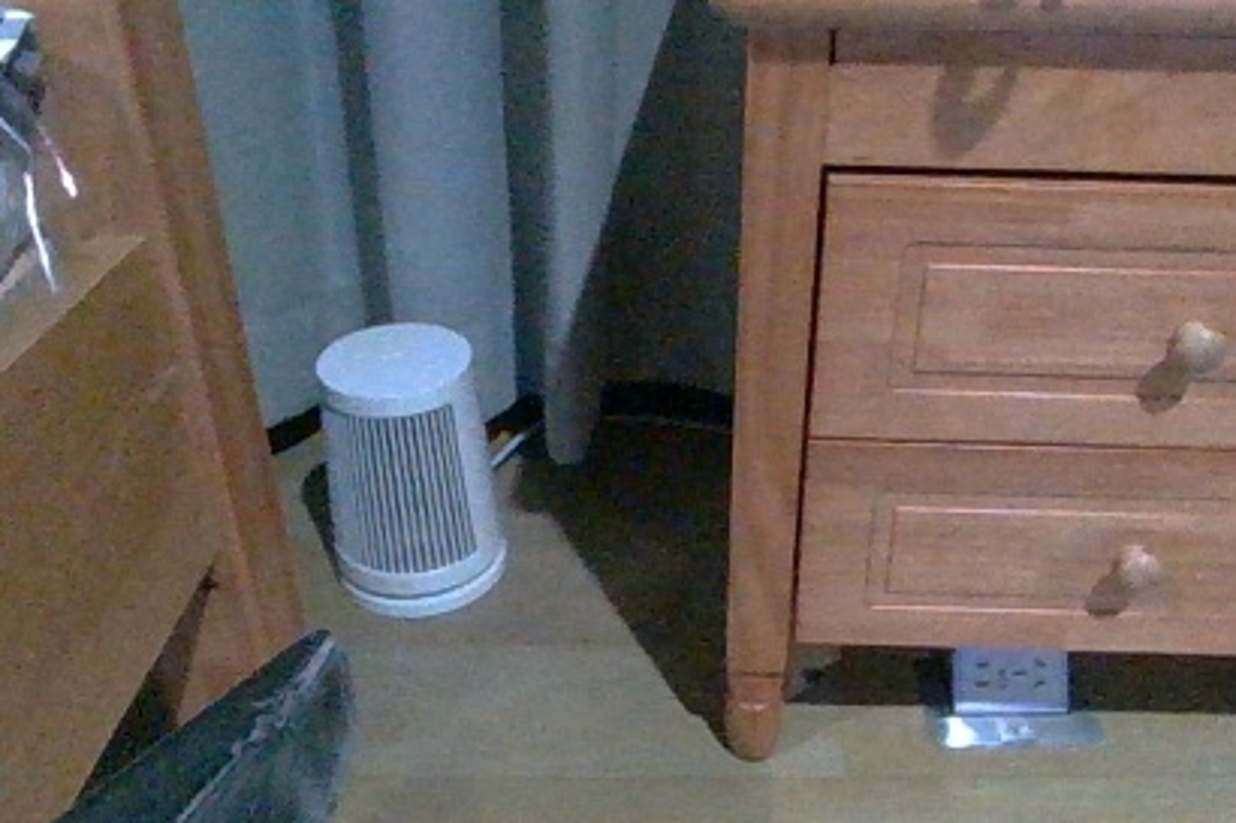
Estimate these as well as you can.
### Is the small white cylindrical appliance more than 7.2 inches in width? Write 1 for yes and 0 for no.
0

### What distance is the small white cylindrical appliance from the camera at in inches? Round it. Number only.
34

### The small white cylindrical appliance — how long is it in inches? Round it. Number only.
9

